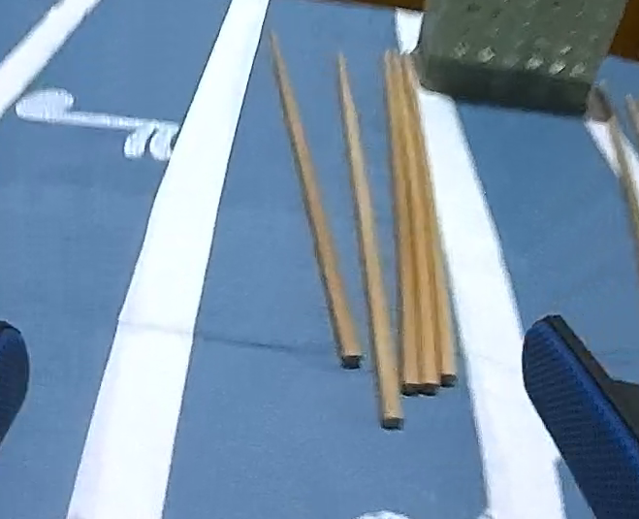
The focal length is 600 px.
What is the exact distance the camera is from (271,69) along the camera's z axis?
368mm

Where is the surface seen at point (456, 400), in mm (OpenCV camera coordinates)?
(51, 53, 214)

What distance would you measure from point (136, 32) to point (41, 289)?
0.237m

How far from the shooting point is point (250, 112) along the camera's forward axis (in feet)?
1.079

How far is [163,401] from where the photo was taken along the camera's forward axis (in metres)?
0.195

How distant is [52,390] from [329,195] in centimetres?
15.8

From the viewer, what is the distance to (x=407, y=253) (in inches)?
10.26

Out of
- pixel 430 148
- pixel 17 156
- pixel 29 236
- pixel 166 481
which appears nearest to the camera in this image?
pixel 166 481

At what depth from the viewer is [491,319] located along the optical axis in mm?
244

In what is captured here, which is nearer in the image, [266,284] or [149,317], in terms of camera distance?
[149,317]

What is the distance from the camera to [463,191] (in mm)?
305

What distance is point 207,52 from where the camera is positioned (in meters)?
0.372

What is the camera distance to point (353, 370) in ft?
0.714

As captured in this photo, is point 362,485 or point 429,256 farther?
point 429,256

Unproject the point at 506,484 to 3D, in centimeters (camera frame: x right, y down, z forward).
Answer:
(6.5, 8.0, 19.0)

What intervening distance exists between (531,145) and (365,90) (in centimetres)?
11.2

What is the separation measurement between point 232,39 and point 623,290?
29.7 centimetres

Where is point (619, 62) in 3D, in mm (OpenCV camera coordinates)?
(281, -170, 479)

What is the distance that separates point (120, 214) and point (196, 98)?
0.107 metres

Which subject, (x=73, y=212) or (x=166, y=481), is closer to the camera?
(x=166, y=481)

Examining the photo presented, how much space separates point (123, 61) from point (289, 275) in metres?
0.201

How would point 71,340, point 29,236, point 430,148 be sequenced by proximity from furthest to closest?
point 430,148
point 29,236
point 71,340

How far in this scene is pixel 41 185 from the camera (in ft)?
0.845
